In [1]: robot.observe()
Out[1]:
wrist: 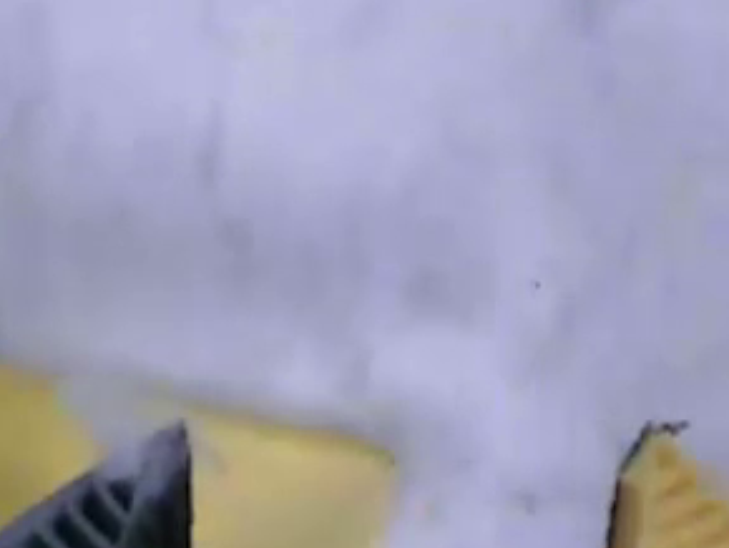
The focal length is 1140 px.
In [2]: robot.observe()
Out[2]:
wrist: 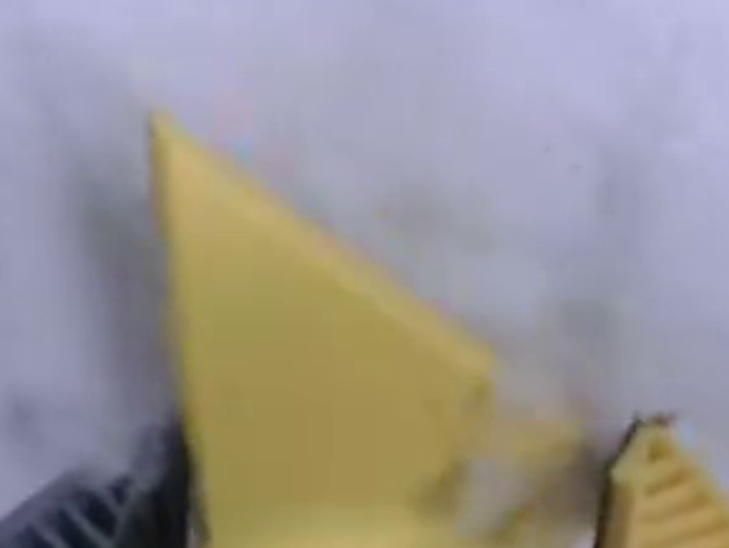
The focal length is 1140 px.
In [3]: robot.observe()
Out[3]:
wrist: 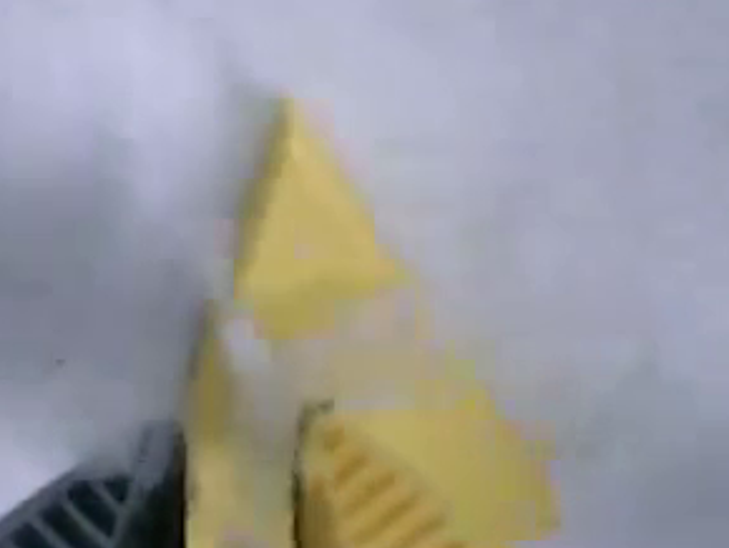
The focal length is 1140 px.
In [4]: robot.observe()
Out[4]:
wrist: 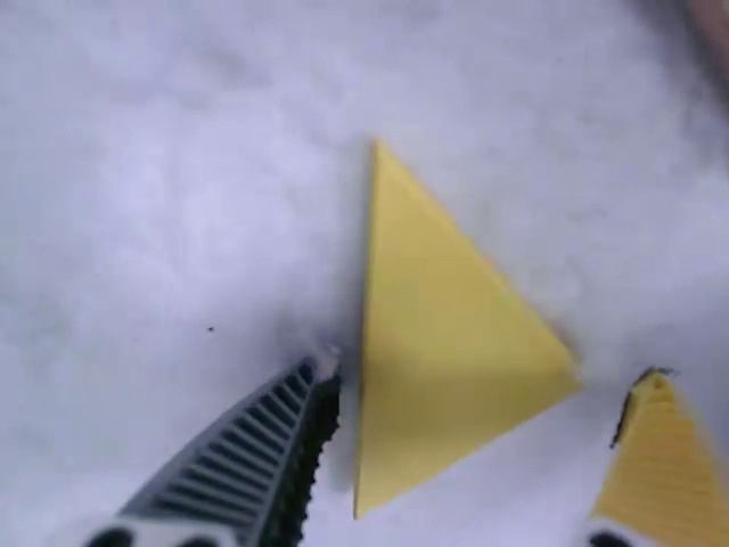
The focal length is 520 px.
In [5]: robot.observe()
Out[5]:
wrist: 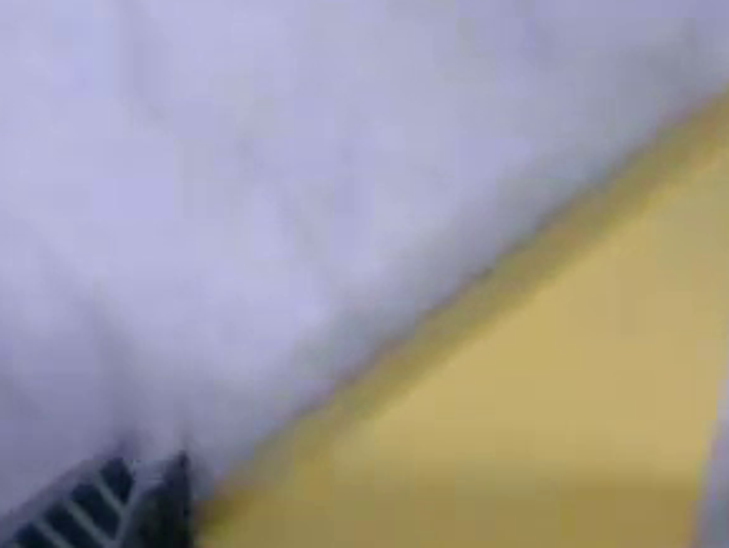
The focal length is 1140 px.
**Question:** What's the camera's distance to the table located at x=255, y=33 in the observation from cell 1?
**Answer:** 14.4 centimeters

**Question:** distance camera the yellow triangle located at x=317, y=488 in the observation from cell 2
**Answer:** 11.9 centimeters

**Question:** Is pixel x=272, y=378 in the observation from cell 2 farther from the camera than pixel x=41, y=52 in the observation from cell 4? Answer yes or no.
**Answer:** yes

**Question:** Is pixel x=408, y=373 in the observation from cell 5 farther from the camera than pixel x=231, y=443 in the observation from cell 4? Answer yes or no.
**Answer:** yes

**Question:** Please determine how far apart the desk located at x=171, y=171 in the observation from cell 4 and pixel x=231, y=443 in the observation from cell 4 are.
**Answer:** 5.2 centimeters

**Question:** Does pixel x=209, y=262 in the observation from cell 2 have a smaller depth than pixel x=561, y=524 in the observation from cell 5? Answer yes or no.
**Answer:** yes

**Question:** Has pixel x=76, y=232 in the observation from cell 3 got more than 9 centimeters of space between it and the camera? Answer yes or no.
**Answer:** yes

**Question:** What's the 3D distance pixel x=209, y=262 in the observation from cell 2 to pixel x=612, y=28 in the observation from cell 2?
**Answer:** 4.5 centimeters

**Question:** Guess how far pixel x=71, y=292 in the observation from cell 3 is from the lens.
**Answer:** 13.0 centimeters

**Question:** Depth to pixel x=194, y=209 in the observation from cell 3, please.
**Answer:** 12.3 centimeters

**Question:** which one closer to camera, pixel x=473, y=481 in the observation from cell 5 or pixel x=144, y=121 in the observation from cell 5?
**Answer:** pixel x=144, y=121 in the observation from cell 5

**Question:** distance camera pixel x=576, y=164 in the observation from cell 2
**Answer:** 12.1 centimeters

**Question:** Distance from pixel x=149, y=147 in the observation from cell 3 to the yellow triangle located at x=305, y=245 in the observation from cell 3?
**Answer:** 1.9 centimeters

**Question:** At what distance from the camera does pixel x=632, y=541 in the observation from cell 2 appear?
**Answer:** 11.1 centimeters

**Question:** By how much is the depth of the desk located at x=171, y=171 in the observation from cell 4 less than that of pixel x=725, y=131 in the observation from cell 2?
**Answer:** 2.1 centimeters

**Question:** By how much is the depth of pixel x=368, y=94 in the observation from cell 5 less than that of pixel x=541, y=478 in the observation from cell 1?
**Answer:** 5.6 centimeters

